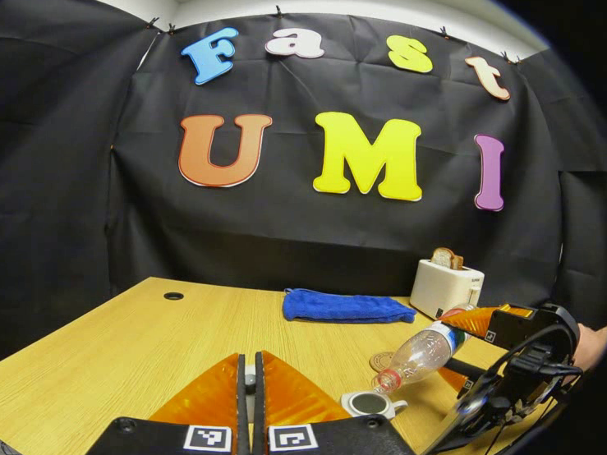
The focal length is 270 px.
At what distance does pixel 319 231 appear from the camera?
0.74m

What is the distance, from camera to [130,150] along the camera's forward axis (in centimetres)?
71.8

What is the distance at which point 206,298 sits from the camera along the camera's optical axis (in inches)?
23.28

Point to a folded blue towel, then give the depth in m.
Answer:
(349, 306), 0.599 m

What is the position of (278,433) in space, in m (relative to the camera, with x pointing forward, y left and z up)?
(0.060, 0.004, -0.075)

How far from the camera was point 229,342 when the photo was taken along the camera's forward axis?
0.40 m

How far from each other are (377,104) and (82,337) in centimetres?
102.6

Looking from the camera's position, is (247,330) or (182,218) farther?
(182,218)

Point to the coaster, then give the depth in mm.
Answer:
(382, 360), 390 mm

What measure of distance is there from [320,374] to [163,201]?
2.294ft

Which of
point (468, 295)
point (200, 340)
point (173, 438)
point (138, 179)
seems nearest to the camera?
point (173, 438)

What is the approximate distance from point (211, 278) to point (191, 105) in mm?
689

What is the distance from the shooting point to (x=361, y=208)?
0.75 metres

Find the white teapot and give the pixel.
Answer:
(370, 403)

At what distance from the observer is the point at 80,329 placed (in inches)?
11.41

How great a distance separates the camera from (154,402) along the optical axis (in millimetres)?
198

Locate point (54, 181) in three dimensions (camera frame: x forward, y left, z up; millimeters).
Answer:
(491, 699, 180)

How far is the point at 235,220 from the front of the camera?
0.74 metres

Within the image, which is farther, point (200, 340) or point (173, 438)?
point (200, 340)

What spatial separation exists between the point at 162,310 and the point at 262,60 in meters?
1.00

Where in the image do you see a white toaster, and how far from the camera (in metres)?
(446,288), 0.576 metres
